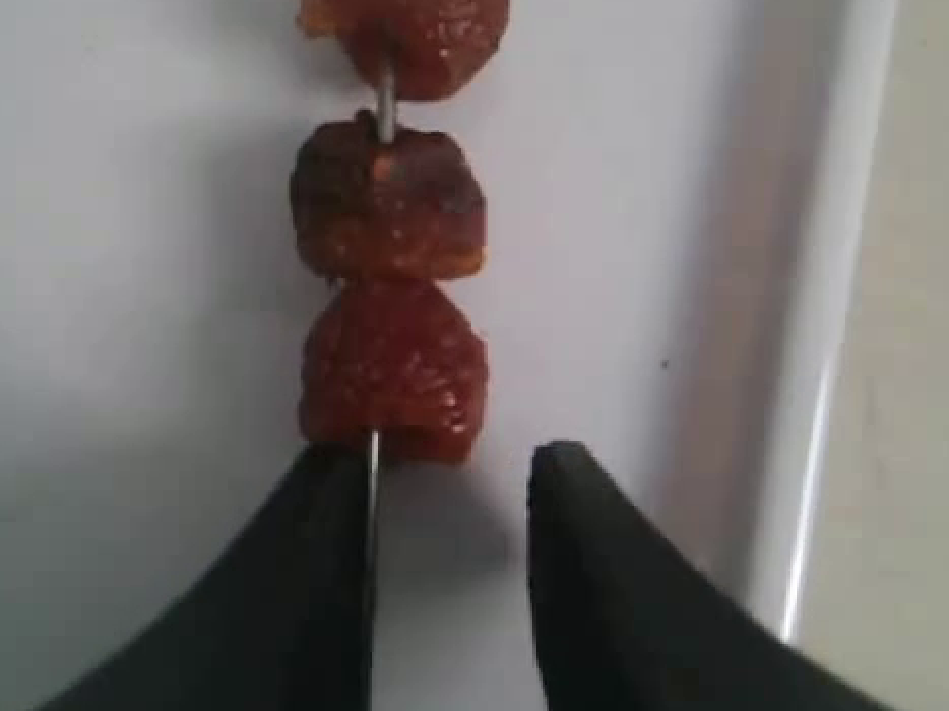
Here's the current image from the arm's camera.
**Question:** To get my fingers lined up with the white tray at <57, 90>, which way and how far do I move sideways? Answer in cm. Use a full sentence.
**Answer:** The left-right offset of the white tray at <57, 90> with respect to the end effector is 5.8 centimetres left.

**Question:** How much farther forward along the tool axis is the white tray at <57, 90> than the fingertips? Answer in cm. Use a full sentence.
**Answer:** The remaining forward travel before the fingers are even with the white tray at <57, 90> is 5.0 centimetres.

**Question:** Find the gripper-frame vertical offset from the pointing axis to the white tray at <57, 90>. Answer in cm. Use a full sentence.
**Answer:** The up/down offset of the white tray at <57, 90> from the tool axis, in the gripper frame, is 4.2 centimetres up.

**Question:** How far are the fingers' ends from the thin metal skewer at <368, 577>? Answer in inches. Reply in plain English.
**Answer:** Straight-line range from the fingertips to the thin metal skewer at <368, 577>: 0.4 inches.

